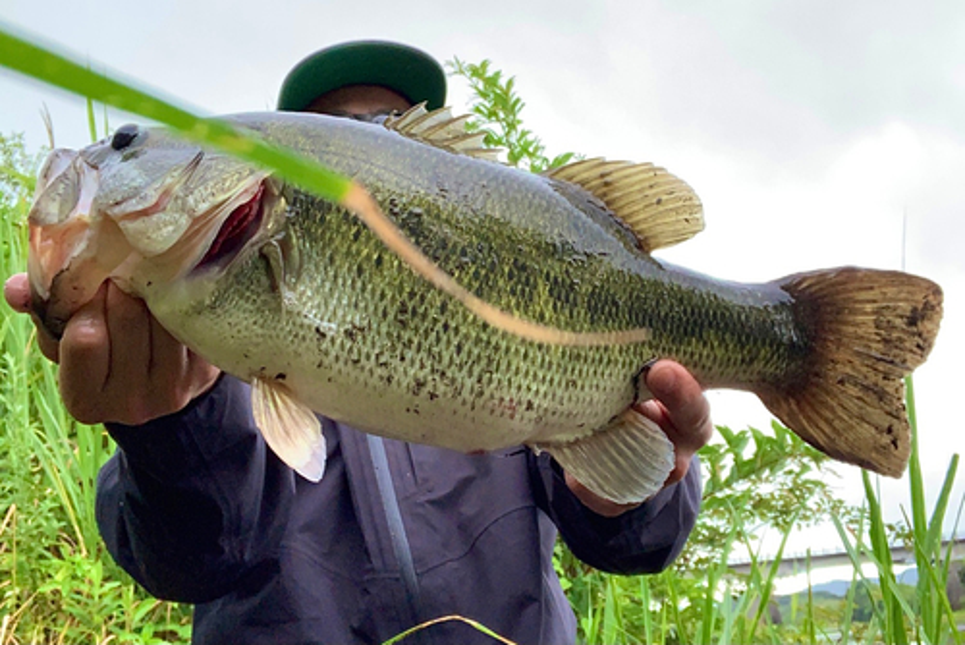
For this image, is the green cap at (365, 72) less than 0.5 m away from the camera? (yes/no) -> No
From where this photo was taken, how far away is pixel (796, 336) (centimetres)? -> 87.9 cm
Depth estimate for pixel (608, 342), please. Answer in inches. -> 31.9 in
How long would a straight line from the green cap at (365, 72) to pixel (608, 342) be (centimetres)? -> 57.5 cm
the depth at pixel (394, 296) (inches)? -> 29.2 in
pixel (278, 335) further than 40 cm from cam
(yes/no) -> Yes
